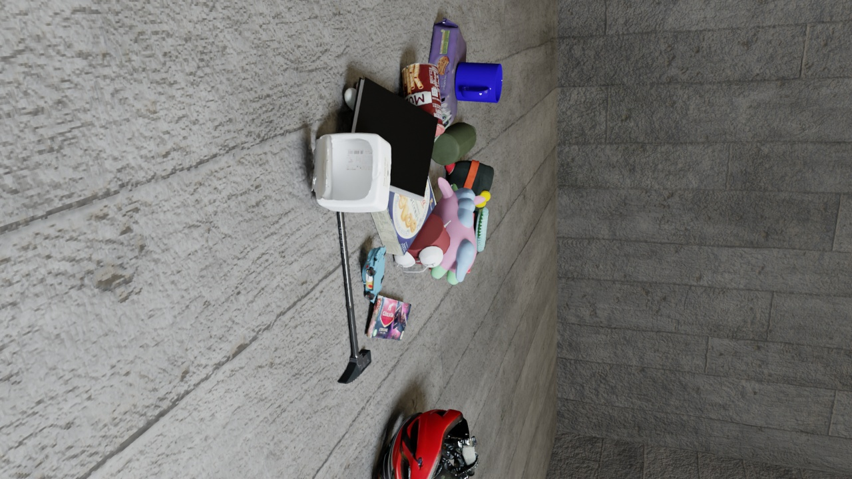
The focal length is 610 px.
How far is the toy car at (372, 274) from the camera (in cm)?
102.9
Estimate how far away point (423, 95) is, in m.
1.09
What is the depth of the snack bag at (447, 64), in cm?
129.6
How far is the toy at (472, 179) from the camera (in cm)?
141.7
